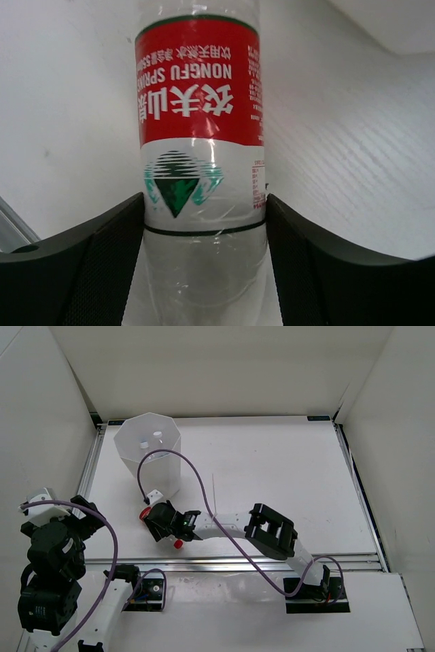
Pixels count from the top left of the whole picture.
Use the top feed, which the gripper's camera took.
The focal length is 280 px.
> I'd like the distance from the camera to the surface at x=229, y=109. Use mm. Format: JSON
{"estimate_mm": 118}
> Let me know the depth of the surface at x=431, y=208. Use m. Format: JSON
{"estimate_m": 0.159}
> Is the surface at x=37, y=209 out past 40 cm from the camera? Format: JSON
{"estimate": false}
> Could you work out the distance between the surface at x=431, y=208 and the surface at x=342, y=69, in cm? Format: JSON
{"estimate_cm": 9.6}
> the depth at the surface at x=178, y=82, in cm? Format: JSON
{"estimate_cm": 11.5}
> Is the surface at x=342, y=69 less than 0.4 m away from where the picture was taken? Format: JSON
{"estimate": true}
